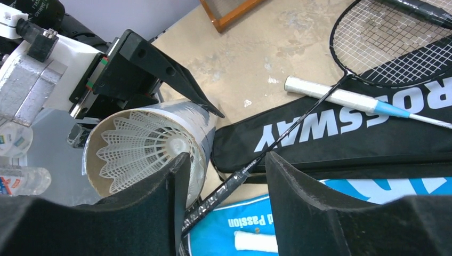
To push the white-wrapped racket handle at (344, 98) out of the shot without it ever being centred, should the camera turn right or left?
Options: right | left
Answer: left
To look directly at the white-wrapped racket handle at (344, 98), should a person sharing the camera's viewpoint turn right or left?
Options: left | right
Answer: right
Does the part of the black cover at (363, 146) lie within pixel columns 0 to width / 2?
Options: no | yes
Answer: no
